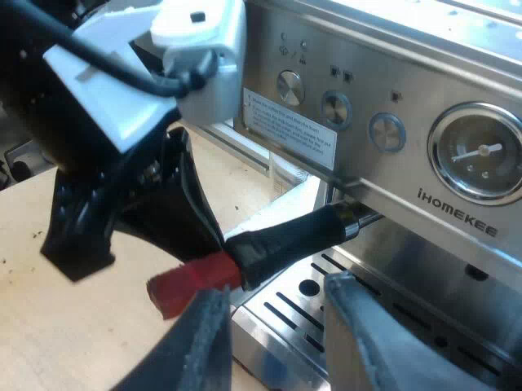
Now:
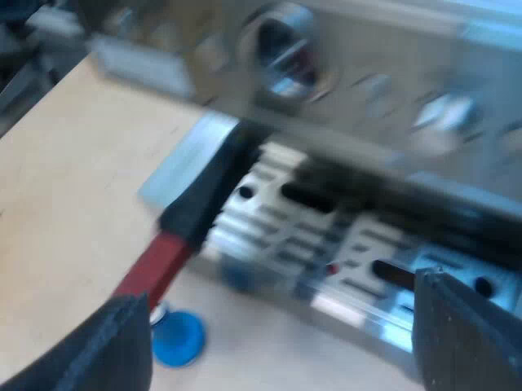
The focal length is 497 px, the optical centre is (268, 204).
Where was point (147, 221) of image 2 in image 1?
hidden
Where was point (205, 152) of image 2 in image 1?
hidden
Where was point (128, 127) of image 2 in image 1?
hidden
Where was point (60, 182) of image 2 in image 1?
hidden
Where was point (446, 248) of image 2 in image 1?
out of view
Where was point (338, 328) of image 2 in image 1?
out of view
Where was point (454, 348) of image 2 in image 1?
on the gripper
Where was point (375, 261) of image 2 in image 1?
out of view
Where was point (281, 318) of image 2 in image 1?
out of view
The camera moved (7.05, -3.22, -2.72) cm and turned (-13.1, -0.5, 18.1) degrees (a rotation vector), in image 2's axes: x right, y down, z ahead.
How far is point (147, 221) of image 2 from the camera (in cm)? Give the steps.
In image 1: hidden, so can't triangulate
Estimated depth ≈ 54.6 cm
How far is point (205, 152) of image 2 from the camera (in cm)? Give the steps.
In image 1: hidden, so can't triangulate
Estimated depth ≈ 51.5 cm
